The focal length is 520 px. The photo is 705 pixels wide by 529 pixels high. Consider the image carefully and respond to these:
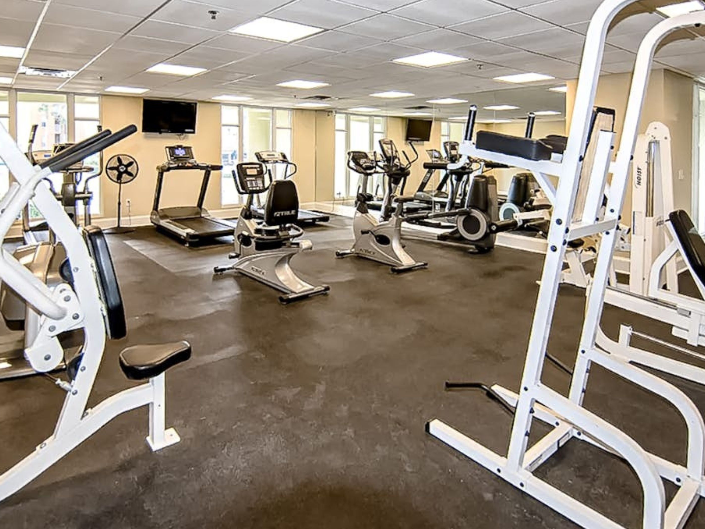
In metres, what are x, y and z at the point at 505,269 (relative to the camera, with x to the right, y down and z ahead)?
(1.83, 0.06, 6.19)

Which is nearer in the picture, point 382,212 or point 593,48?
point 593,48

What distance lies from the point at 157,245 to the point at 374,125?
259 inches

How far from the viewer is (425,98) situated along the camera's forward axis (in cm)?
895

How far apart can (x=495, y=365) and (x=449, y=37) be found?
2.86m

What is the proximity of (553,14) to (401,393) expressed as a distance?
2.92 meters

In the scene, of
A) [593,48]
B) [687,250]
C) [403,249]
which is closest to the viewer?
[593,48]

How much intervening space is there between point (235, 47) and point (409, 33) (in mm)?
1736

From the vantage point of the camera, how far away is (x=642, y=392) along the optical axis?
3026mm

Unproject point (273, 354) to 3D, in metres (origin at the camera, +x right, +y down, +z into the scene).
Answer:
(-0.54, 0.62, 3.57)

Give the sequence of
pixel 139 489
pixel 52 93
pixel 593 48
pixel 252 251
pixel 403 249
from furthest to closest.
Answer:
pixel 52 93
pixel 403 249
pixel 252 251
pixel 139 489
pixel 593 48

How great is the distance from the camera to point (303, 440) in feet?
8.18

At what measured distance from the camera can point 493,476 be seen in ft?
7.27

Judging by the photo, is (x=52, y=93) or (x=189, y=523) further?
(x=52, y=93)

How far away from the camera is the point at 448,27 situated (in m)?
4.19

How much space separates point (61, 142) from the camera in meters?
8.06

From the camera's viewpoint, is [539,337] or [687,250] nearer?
[539,337]

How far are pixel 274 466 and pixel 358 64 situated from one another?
15.7ft

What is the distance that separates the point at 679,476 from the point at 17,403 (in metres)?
3.23

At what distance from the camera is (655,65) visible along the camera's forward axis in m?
5.73

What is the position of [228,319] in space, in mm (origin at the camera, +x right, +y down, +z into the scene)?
(-1025, 455, 4279)

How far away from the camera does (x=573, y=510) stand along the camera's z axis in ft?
6.42

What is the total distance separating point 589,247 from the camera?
6.24 meters
